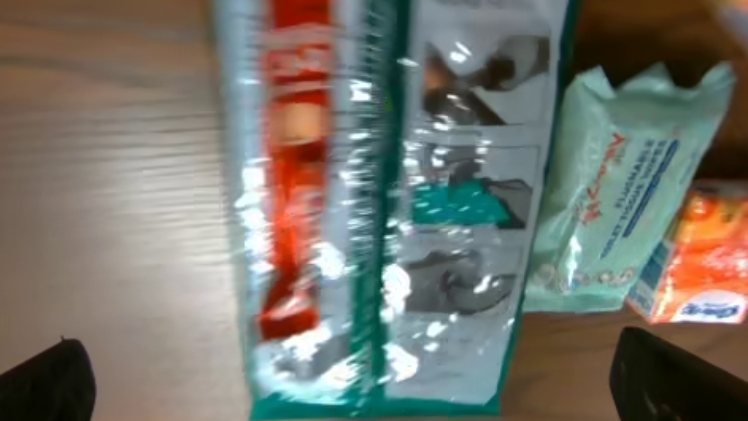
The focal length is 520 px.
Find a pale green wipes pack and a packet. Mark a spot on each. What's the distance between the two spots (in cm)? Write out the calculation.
Pale green wipes pack: pixel (626, 180), depth ≈ 21.6 cm
Packet: pixel (393, 161), depth ≈ 21.5 cm
Gap in the image plane ≈ 9.9 cm
Depth gap = 21.6 - 21.5 = 0.1 cm
Distance = √(gap in the image plane² + depth gap²) = √(9.9² + 0.1²) = 9.9 cm
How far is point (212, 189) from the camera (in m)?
0.231
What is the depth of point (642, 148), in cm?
20.8
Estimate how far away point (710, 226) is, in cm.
23.6
